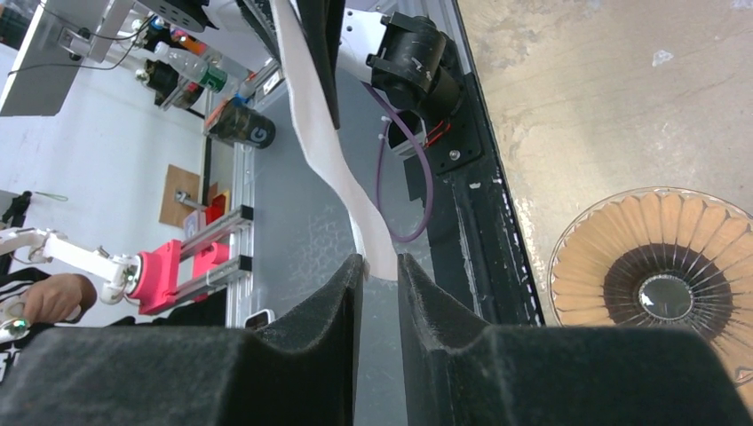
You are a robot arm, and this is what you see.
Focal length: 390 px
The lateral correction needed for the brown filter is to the right.
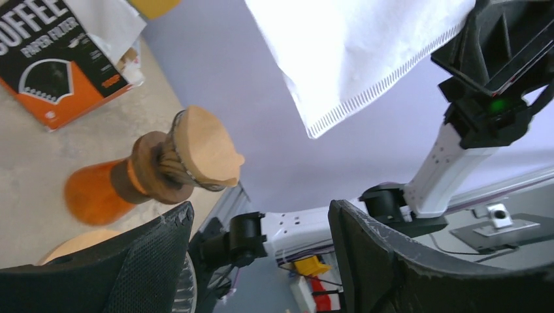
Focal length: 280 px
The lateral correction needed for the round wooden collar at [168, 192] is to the left.
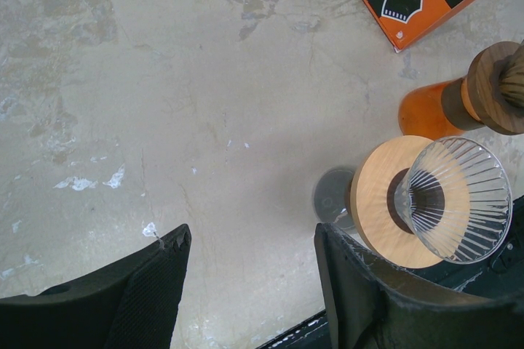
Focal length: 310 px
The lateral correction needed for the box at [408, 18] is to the right.
